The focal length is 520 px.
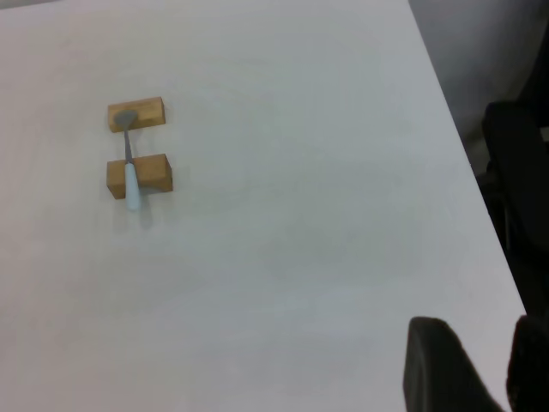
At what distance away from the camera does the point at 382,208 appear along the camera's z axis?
0.54 metres

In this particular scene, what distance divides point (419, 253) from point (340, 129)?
170mm

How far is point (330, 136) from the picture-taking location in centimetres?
58.5

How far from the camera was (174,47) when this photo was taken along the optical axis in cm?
66.3

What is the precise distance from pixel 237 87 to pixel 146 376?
34.3cm

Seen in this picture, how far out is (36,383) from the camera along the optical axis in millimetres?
462

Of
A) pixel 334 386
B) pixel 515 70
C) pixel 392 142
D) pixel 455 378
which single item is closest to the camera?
pixel 455 378

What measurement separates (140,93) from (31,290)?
0.853ft

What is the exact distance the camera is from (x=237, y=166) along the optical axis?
0.57 meters

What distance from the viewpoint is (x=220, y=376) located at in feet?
1.51

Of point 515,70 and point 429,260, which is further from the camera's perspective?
point 515,70

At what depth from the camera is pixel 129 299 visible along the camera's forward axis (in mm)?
497

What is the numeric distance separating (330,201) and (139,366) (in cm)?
24.5

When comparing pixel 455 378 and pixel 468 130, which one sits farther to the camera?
pixel 468 130

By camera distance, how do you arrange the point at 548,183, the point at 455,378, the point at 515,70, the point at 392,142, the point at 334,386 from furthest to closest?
the point at 515,70 → the point at 548,183 → the point at 392,142 → the point at 334,386 → the point at 455,378

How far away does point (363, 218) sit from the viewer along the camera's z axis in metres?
0.53

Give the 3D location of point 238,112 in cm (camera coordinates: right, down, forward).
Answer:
(-3.6, -11.4, 60.7)

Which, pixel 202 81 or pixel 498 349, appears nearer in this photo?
pixel 498 349

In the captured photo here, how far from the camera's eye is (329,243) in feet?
1.70

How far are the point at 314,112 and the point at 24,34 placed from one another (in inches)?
15.57

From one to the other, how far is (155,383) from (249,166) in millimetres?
240

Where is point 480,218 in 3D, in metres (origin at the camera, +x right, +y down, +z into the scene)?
(0.211, 0.008, 0.526)

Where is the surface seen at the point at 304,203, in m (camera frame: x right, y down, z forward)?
(0.036, -0.007, 0.542)
